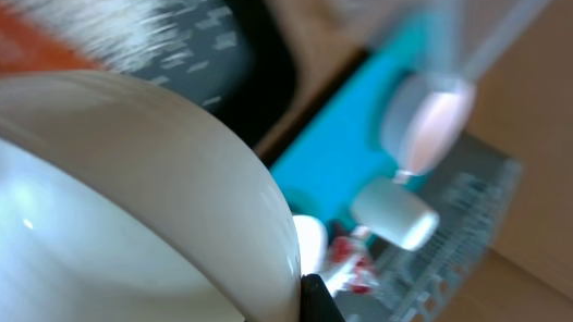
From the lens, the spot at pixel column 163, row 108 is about 7.7 centimetres away.
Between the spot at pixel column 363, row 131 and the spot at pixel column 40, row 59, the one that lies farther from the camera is the spot at pixel column 363, row 131.
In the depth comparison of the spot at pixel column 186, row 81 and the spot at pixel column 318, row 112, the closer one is the spot at pixel column 186, row 81.
